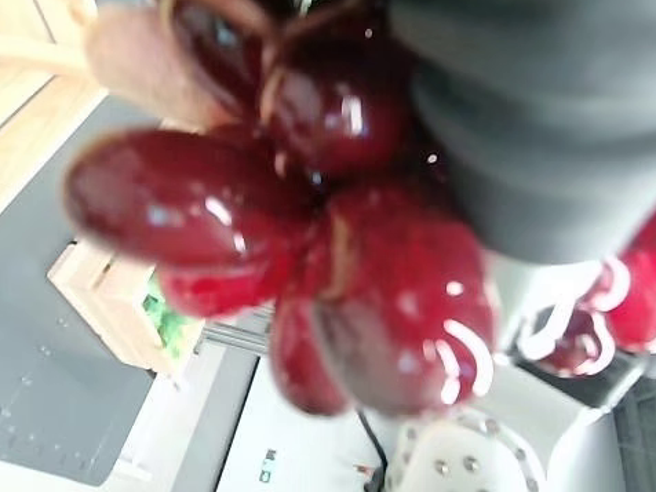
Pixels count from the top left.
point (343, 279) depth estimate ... 6 cm
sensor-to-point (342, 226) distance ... 7 cm
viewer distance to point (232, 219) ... 7 cm
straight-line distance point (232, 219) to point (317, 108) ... 2 cm
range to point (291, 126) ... 7 cm
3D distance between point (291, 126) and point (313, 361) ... 4 cm
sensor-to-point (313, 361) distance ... 7 cm
